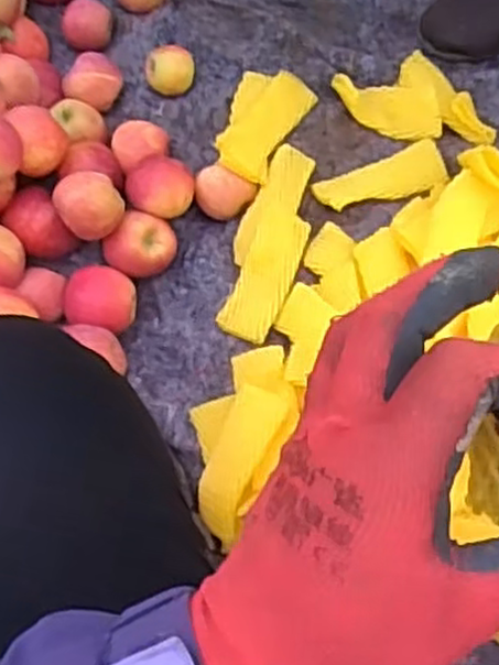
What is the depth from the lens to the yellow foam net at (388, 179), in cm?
99.3
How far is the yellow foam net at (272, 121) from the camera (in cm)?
100.8
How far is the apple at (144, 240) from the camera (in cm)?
97.6
